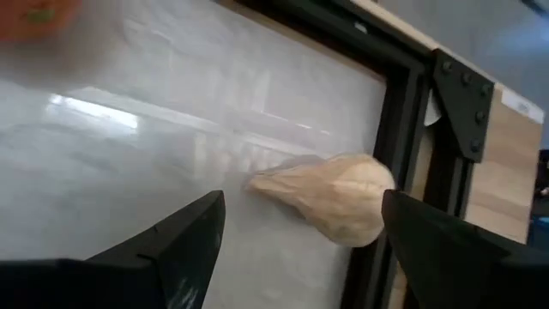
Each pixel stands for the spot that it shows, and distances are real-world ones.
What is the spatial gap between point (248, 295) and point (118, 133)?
0.317 feet

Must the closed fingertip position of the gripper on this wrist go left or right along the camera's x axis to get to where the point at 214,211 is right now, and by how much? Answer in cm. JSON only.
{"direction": "left", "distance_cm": 3.2}

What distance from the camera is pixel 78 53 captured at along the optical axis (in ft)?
0.368

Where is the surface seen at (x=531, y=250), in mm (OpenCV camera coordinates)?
(56, 21, 62)

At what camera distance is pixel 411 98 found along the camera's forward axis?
0.533 feet

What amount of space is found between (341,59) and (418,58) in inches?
1.84

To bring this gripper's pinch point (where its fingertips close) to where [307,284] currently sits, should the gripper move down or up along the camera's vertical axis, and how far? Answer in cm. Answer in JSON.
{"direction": "down", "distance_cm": 5.0}

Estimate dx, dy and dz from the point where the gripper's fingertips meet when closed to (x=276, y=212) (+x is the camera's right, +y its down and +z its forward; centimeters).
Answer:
(-1.1, 0.9, 3.5)

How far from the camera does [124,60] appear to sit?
118 mm

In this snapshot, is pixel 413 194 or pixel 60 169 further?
pixel 413 194

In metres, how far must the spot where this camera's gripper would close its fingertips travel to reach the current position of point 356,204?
0.021

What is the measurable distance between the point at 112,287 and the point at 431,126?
18.4cm

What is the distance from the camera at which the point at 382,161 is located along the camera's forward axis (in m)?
0.165

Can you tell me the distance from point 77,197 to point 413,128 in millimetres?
173

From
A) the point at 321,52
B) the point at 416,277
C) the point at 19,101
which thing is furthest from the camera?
the point at 321,52

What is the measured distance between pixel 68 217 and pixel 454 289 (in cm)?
13.4

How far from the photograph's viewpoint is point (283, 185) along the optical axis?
12.4 centimetres

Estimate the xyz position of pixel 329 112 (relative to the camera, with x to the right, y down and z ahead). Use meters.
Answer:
(0.029, -0.025, 0.157)

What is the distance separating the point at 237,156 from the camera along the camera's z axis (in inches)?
5.38

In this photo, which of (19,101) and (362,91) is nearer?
(19,101)

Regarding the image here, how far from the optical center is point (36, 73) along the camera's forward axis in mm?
107

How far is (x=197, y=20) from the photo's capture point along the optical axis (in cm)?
13.0

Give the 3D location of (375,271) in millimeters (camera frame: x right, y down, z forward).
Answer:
(53, 62, 153)

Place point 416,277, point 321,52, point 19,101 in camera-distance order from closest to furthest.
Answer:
1. point 416,277
2. point 19,101
3. point 321,52

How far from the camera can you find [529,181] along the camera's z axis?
0.221 metres

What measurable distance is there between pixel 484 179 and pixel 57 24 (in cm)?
24.9

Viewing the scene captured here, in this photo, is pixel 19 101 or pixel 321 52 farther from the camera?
pixel 321 52
